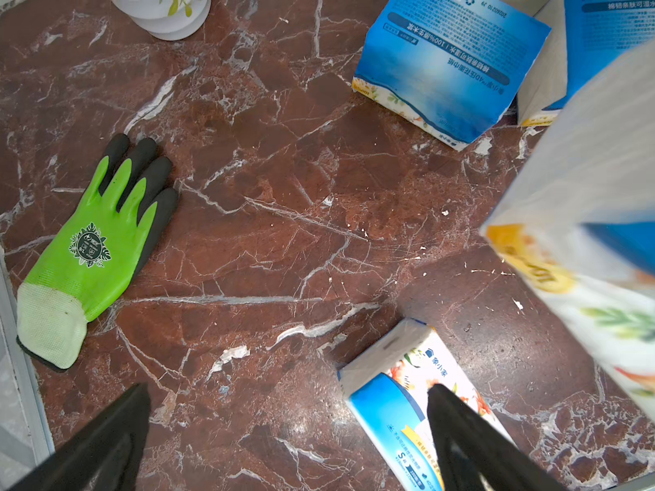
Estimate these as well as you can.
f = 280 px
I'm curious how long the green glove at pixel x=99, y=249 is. About 22.7 cm
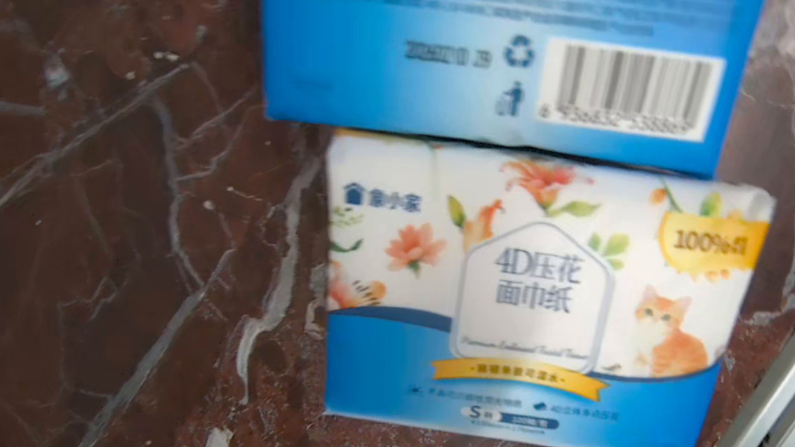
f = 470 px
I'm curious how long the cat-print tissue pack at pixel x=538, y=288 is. About 12.4 cm
